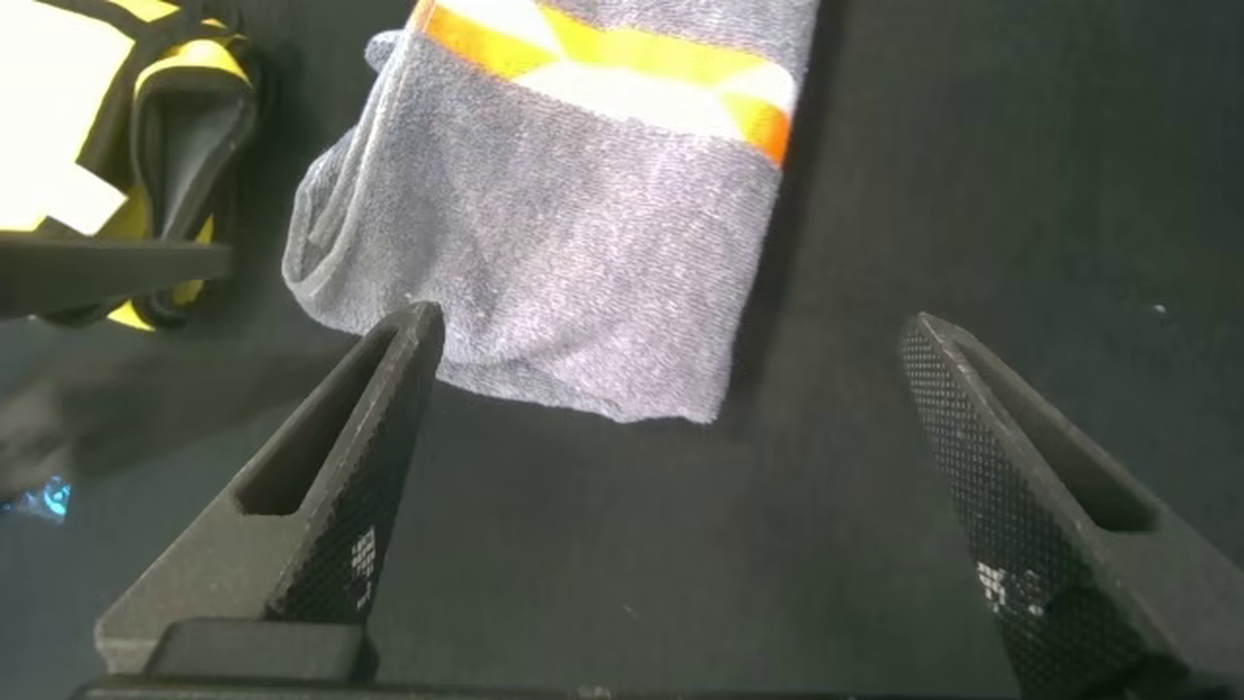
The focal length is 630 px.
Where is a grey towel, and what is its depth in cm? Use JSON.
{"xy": [582, 232], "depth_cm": 24.5}
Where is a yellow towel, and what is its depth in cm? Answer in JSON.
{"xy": [80, 117], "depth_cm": 27.9}
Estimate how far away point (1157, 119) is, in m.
0.236
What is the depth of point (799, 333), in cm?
26.0
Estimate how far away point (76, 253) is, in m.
0.214
